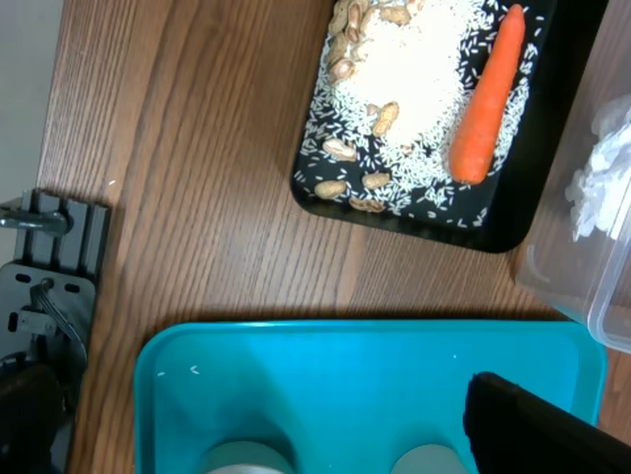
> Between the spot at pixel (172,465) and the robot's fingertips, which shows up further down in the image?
the spot at pixel (172,465)
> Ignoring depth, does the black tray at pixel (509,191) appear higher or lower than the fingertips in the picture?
higher
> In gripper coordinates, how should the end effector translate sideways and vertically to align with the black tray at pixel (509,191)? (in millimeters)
right by 195 mm; down by 44 mm
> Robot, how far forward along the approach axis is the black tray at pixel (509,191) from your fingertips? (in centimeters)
25.1 cm
